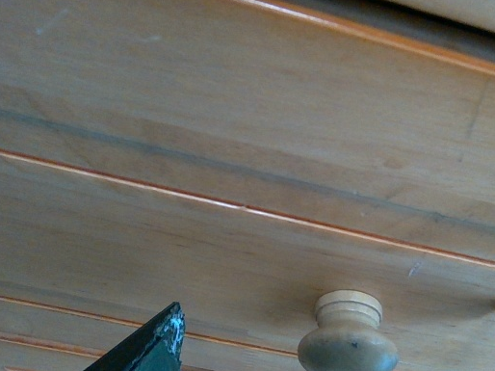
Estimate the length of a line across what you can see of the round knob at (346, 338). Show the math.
Physical size ≈ 2.1 cm
Endpoints: (319, 327), (397, 360)
Apparent size = √((397 - 319)² + (360 - 327)²) = 85 px
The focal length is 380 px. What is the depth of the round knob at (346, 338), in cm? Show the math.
Depth = focal length · physical size / apparent size = 380 · 2.1 / 85 = 9.4 cm
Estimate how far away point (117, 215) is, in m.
0.088
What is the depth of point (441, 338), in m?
0.117
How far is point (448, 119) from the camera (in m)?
0.062
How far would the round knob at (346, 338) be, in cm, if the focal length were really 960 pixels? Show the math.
Depth = focal length · physical size / apparent size = 960 · 2.1 / 85 = 23.7 cm
